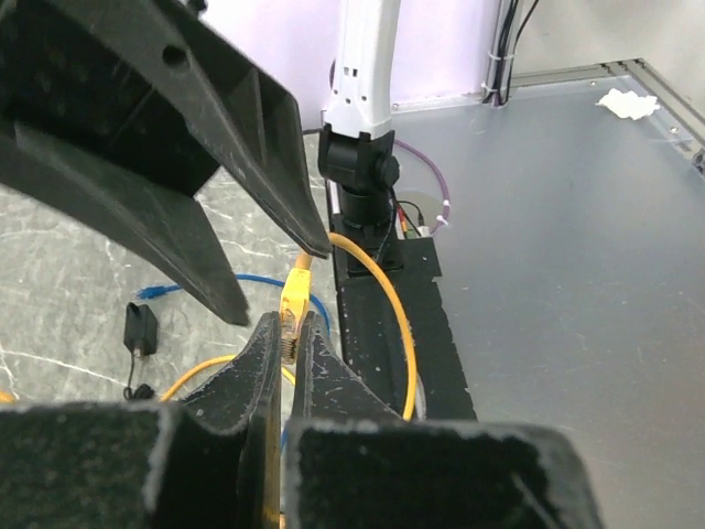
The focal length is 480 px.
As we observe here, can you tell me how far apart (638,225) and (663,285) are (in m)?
0.099

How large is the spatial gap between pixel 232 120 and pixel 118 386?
0.445 m

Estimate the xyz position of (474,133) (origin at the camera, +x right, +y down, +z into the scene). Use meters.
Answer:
(0.192, -0.208, 0.775)

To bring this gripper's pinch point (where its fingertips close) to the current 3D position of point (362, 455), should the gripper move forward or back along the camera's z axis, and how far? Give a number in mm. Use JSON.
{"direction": "back", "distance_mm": 116}

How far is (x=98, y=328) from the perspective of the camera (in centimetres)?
56.1

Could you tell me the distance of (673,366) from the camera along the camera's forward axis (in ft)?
1.607

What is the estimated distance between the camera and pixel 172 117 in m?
0.184

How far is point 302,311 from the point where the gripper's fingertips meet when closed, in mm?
5

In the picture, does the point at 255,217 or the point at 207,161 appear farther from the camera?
the point at 255,217

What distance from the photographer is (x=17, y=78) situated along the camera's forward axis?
149mm

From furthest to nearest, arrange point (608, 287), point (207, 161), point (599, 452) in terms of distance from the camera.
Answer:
point (608, 287)
point (599, 452)
point (207, 161)

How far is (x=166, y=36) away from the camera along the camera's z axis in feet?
0.470

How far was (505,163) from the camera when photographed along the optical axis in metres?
0.719

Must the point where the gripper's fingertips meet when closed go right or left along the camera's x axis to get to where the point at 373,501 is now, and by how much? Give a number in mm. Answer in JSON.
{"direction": "right", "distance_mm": 19}

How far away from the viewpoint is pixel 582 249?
1.965 ft

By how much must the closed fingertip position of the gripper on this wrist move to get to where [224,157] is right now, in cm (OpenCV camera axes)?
(-2.5, -5.4, 0.7)

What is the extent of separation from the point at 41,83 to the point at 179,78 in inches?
1.99

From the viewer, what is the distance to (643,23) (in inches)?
38.65

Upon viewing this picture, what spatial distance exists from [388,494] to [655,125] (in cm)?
89.5

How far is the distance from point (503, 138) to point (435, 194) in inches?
6.84

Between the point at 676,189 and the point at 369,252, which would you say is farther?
the point at 676,189

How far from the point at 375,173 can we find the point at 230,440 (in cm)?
51.2

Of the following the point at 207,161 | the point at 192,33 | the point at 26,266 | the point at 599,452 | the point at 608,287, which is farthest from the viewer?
the point at 26,266

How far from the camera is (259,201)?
0.526ft

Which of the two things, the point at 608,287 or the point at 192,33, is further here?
the point at 608,287

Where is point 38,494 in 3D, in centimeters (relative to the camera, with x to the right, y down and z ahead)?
(-2.0, 1.5, 2.9)

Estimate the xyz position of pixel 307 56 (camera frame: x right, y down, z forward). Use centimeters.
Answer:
(-7.3, -33.7, 76.8)
